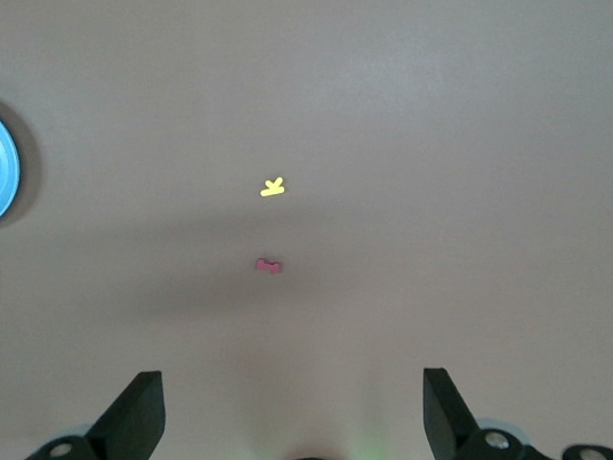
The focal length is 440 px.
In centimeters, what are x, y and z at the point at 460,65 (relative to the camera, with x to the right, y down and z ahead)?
(20.9, -22.3, 58.4)

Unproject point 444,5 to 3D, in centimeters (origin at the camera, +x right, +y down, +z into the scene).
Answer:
(18.3, -29.9, 56.8)

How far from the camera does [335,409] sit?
703 millimetres

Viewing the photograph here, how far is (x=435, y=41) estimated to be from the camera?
57.9 centimetres

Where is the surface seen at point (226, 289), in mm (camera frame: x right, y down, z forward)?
(-118, 88, 665)

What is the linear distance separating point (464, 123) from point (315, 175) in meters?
0.218

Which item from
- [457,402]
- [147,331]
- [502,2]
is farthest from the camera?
[147,331]

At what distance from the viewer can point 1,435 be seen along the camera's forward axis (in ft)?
2.399

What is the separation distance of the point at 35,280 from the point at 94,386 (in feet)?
0.617

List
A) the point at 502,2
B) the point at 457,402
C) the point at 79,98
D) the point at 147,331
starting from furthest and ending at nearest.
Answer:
the point at 147,331 > the point at 79,98 > the point at 502,2 > the point at 457,402

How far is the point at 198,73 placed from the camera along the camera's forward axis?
0.599m

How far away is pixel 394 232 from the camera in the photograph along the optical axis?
638mm

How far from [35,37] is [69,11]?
5.8cm

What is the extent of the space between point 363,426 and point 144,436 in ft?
2.100

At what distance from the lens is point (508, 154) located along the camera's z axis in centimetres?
60.8

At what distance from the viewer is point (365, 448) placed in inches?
28.22

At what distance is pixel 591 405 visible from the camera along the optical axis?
688 mm

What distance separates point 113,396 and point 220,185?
1.252 feet

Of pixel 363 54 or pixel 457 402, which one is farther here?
pixel 363 54

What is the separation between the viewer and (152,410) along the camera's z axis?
144 millimetres

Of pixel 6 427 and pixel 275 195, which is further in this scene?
pixel 6 427

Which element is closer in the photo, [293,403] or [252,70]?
[252,70]

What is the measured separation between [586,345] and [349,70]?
0.548 meters
